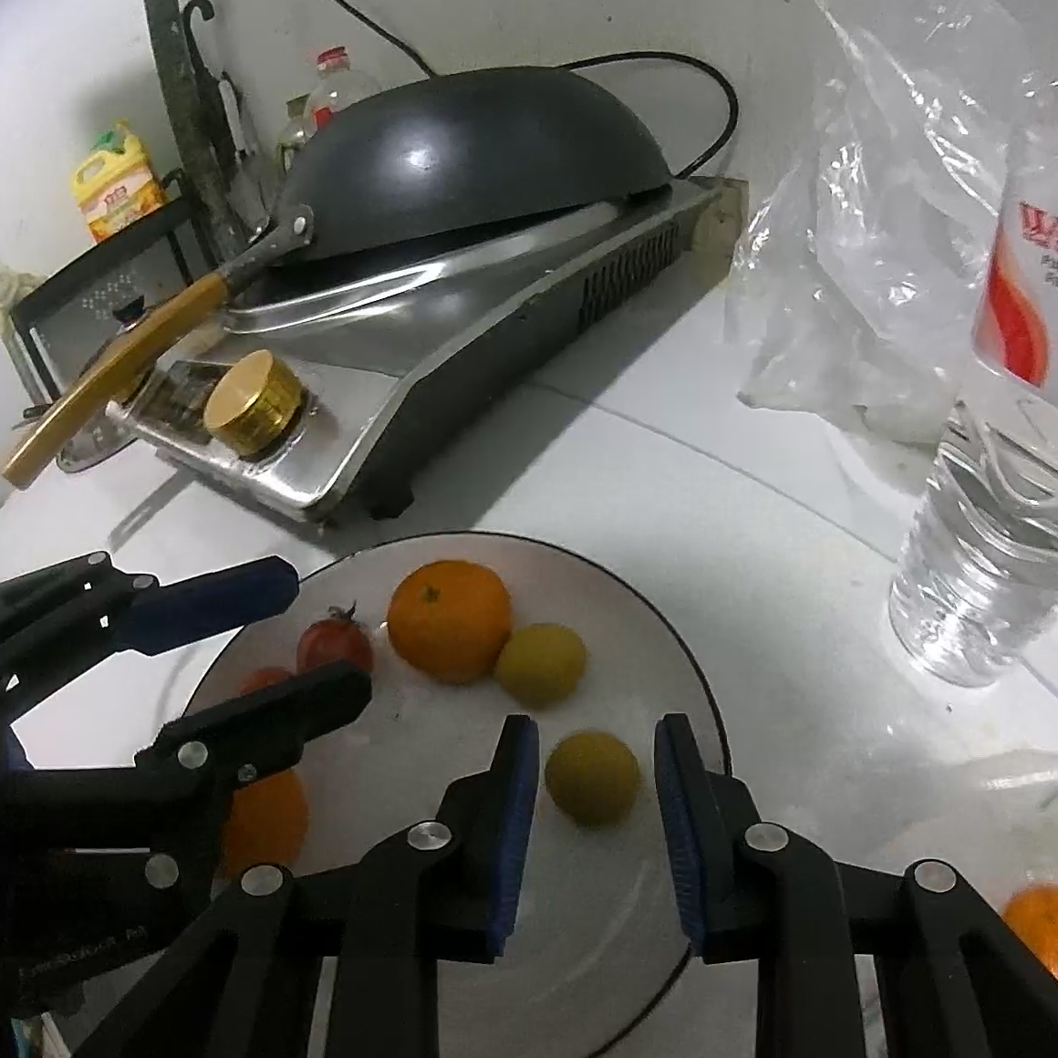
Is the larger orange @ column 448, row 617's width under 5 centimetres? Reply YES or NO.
YES
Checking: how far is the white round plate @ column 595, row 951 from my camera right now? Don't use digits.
twelve centimetres
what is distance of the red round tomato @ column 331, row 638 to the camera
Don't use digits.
seventeen centimetres
